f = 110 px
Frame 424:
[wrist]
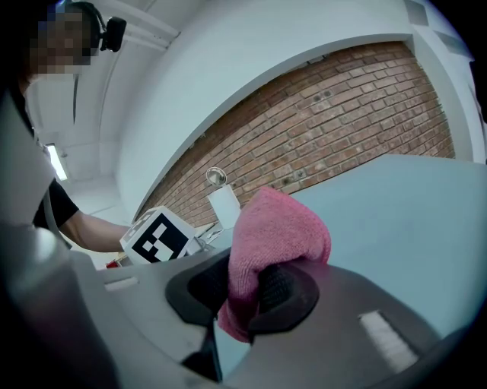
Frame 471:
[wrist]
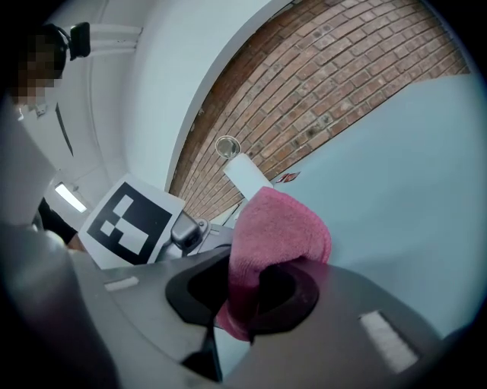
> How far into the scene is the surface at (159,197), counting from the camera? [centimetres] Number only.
9
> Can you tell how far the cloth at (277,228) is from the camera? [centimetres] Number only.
9
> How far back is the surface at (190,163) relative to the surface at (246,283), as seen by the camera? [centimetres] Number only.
91
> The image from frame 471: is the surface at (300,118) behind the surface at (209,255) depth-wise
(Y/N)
Y
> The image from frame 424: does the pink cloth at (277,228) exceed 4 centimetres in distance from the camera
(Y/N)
Y
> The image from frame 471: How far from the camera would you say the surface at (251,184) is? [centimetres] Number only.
50
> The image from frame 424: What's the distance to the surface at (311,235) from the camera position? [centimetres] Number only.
8
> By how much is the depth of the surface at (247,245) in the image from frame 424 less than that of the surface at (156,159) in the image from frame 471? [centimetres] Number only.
93
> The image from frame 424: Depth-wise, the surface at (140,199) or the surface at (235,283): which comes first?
surface at (235,283)
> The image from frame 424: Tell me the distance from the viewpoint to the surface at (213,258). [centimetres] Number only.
8
